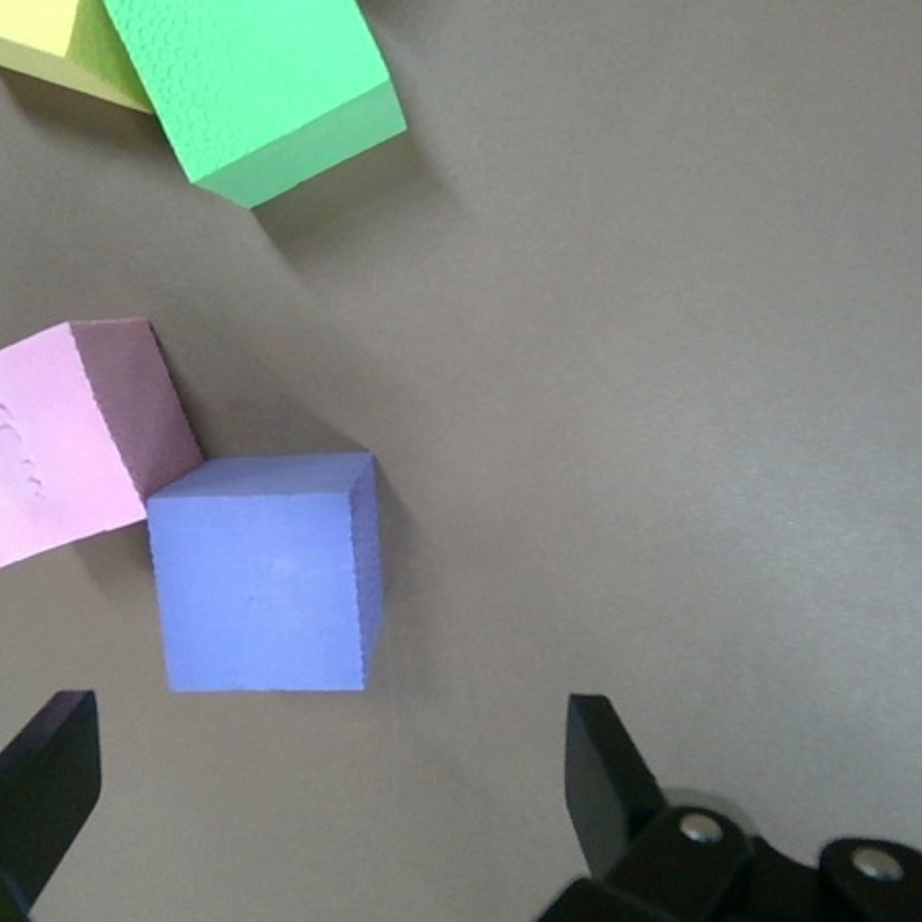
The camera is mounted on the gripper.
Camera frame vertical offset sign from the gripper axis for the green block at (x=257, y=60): up
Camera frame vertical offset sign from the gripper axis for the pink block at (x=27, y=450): up
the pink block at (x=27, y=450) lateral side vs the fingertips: left
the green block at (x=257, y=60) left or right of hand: left
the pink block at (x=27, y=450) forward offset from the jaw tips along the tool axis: 0.072 metres
